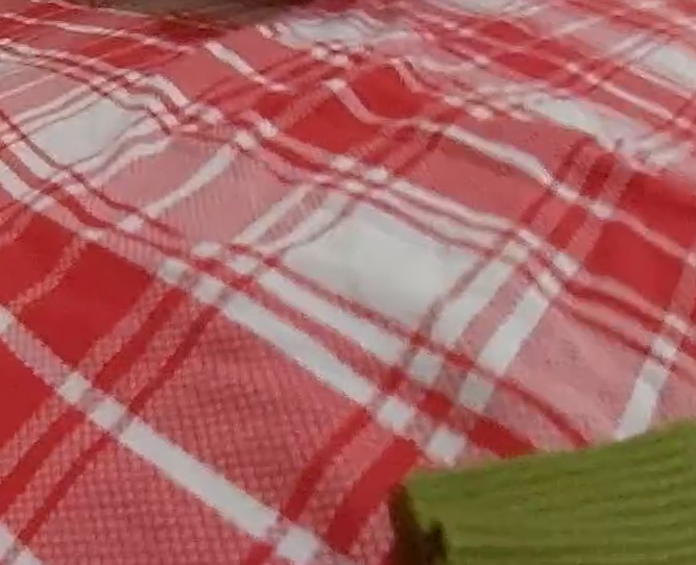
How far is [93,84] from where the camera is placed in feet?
0.973

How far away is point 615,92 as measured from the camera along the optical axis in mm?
331

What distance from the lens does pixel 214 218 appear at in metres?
0.200

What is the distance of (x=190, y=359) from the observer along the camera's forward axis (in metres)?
0.156

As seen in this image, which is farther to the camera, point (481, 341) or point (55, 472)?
point (481, 341)

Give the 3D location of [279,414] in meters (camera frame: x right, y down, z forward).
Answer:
(-0.016, 0.029, 0.143)

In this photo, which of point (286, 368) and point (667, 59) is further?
point (667, 59)

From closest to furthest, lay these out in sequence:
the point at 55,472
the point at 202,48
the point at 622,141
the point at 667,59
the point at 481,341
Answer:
the point at 55,472 → the point at 481,341 → the point at 622,141 → the point at 202,48 → the point at 667,59

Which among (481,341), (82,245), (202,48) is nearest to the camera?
(481,341)

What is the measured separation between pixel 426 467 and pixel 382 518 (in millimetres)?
15

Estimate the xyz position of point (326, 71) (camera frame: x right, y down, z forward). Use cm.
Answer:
(-1.4, -10.1, 29.4)

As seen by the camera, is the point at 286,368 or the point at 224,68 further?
the point at 224,68

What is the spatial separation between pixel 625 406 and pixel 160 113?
218 mm

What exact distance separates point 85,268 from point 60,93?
0.158 m

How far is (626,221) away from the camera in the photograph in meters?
0.209

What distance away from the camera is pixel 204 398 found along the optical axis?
5.79 inches

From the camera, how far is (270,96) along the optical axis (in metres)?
0.272

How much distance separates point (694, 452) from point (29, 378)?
0.545 feet

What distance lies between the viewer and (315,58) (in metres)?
0.309

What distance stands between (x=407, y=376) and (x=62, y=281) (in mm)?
108

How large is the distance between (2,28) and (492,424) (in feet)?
1.526

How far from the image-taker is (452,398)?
0.145m

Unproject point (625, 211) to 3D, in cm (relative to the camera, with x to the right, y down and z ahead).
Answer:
(9.8, -2.9, 21.4)
